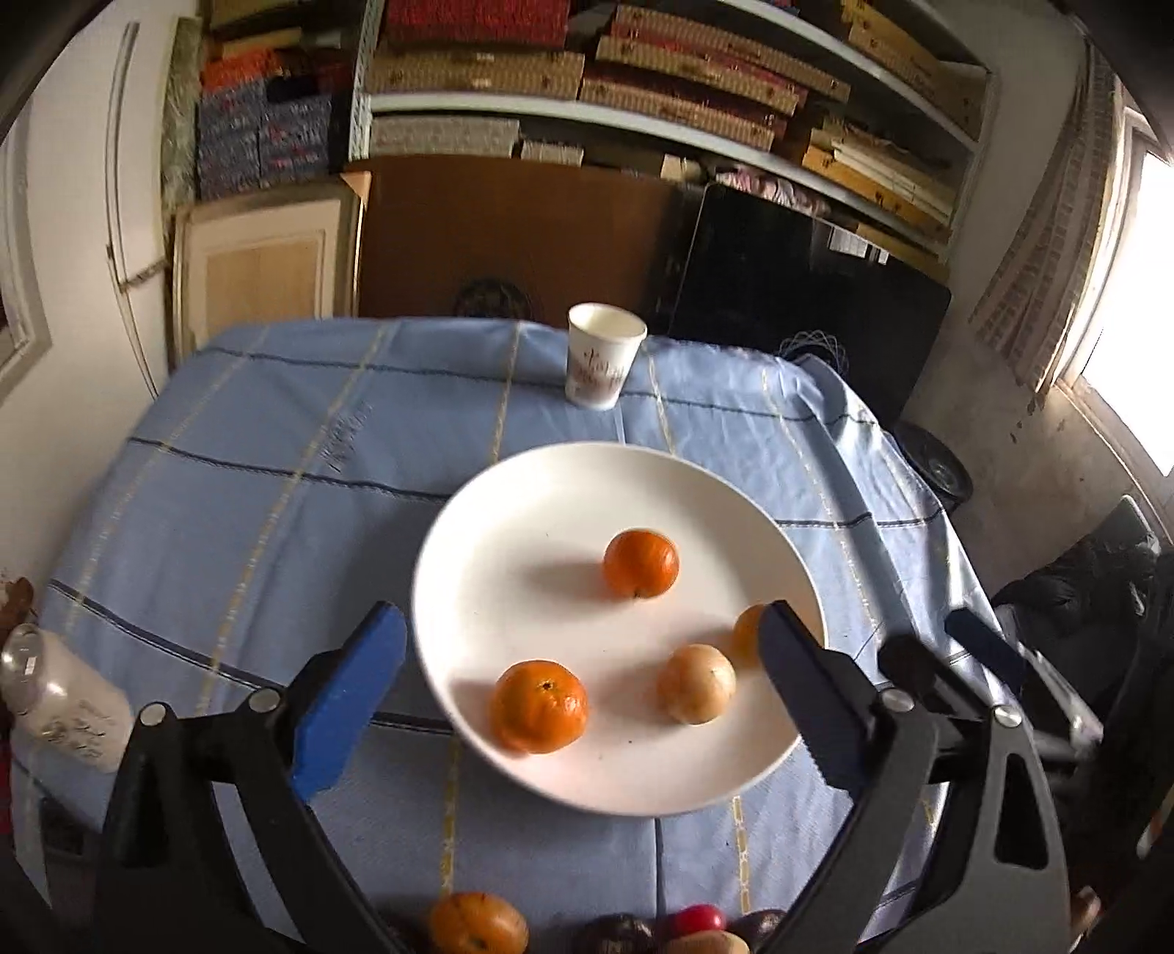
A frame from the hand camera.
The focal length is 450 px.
Input: Which is at less depth: the paper cup or the white plate?
Output: white plate
Input: What's the end-to-end length of the paper cup? Answer in inches. A rough figure will do.
Output: 4
Input: To grasp the paper cup, what opening width is needed? Answer in inches. A rough figure will do.
Output: 2
